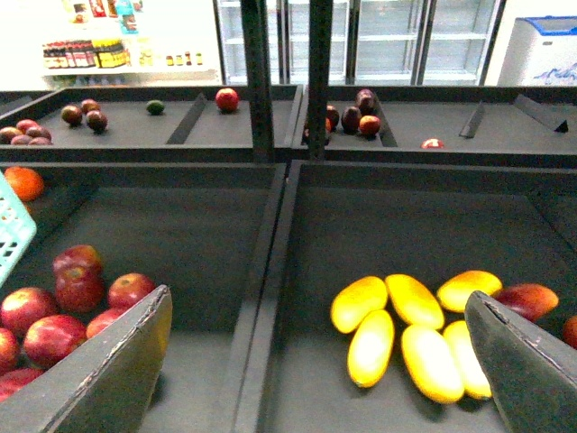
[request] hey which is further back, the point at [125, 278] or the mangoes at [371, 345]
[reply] The point at [125, 278].
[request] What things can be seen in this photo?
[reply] Red and yellow produce, dark display bins, shelves, bottles, gripper fingers
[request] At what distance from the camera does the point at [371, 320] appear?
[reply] Approx. 21.3 inches.
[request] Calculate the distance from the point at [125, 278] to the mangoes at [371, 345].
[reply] Approx. 16.3 inches.
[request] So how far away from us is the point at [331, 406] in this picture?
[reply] Approx. 18.8 inches.
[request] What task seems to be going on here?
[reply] A gripper seems to be picking up or sorting produce in a store display.
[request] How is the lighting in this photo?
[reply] Bright and fairly even
